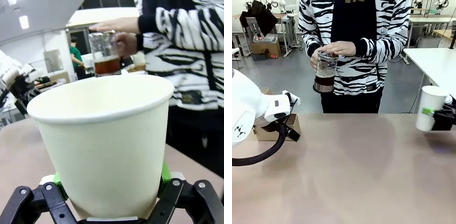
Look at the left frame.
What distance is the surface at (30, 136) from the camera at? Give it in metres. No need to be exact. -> Estimated at 0.68 metres.
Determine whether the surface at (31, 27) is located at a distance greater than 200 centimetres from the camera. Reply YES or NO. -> YES.
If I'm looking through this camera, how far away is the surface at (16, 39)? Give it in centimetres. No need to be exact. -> The depth is 522 centimetres.
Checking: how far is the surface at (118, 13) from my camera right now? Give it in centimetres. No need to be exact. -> Its depth is about 642 centimetres.
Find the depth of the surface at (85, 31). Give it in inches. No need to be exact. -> 245 inches.
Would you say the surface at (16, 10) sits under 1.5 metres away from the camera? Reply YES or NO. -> NO.
